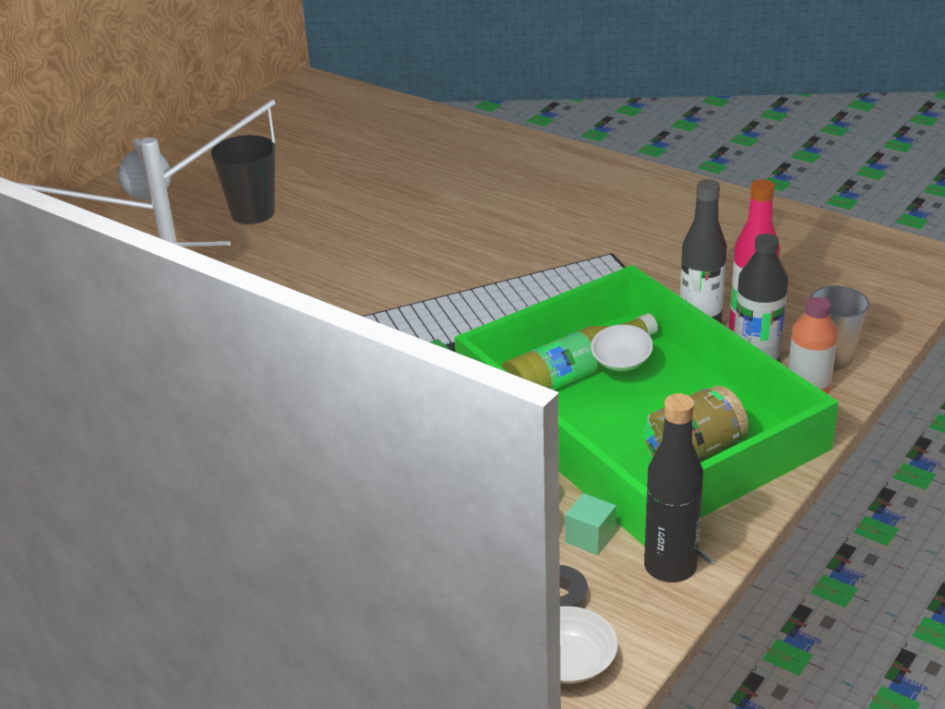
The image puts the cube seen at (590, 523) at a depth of 1.58 metres.
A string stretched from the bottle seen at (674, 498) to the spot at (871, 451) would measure 1.39 metres.
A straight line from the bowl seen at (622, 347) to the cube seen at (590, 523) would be 0.35 metres long.
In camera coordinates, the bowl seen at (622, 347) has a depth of 1.85 metres.
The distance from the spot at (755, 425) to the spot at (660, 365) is 0.17 metres.
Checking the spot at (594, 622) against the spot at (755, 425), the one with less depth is the spot at (594, 622).
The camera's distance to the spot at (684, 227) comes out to 2.20 metres.
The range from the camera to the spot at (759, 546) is 1.60 metres.
